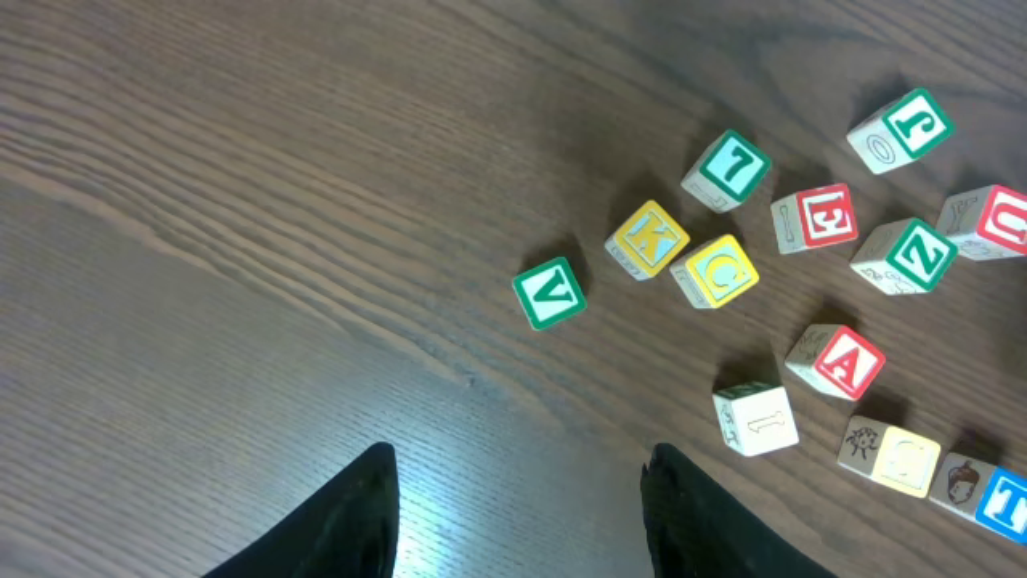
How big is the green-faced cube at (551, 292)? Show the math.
Real size ≈ 3.0 cm
Opposite edges: (523, 306), (576, 281)
Size in the image = sqrt((576 - 523)^2 + (306 - 281)^2) = 59 px
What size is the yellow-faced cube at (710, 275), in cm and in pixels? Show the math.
Real size ≈ 3.8 cm
Opposite edges: (684, 293), (744, 254)
Size in the image = sqrt((744 - 684)^2 + (293 - 254)^2) = 72 px
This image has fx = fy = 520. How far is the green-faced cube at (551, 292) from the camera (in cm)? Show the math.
Distance = focal length * real size / size in the image = 520 * 3.0 / 59 = 26.4 cm
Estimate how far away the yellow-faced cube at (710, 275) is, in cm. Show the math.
Distance = focal length * real size / size in the image = 520 * 3.8 / 72 = 27.4 cm
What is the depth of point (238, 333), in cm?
29.7
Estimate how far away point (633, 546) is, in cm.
29.3
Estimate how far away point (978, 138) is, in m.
0.306
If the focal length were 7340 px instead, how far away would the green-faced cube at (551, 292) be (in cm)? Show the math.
Distance = focal length * real size / size in the image = 7340 * 3.0 / 59 = 373.2 cm
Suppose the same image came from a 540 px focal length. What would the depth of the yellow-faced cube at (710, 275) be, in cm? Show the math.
Distance = focal length * real size / size in the image = 540 * 3.8 / 72 = 28.5 cm
